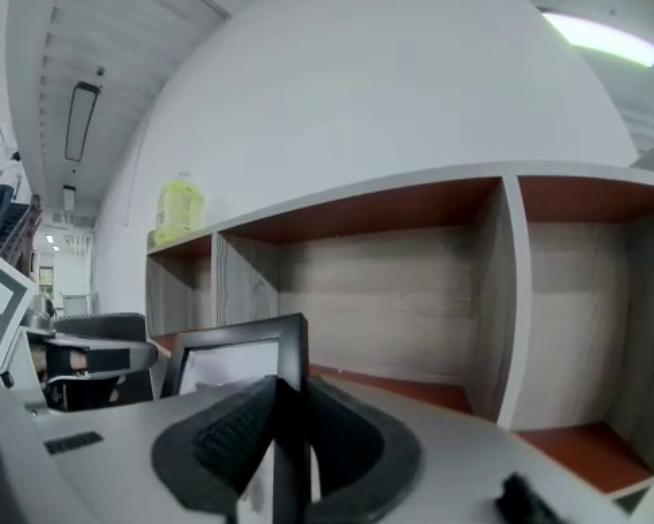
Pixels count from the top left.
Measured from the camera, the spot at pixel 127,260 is 88.9 centimetres away.
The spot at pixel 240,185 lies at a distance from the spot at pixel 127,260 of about 112.4 centimetres.
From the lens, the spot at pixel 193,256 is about 44.3 centimetres away.
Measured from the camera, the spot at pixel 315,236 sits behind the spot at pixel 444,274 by 5.7 centimetres.
